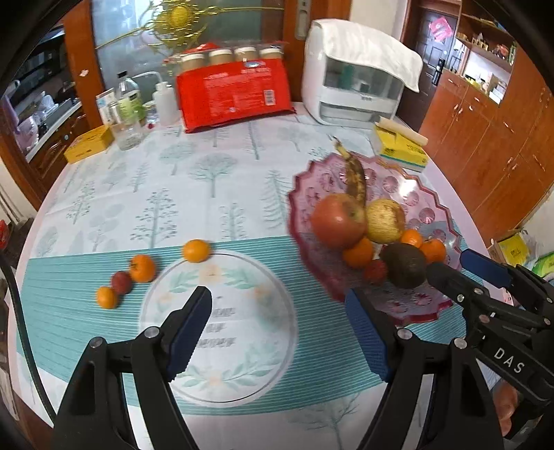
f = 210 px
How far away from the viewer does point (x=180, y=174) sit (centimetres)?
36.8 centimetres or so.
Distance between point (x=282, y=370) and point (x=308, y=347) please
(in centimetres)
Somewhere around 4.1 centimetres.
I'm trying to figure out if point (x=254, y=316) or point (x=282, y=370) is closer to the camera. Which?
Point (x=282, y=370), it seems.
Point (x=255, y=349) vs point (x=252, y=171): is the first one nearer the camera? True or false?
true
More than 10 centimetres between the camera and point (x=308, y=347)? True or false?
true
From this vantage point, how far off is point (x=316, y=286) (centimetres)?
The camera is 26.5 centimetres from point (x=316, y=286).
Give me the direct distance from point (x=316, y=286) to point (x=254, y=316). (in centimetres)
About 8.8 centimetres.
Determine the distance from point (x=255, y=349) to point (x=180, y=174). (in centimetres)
I'd say 32.9 centimetres.
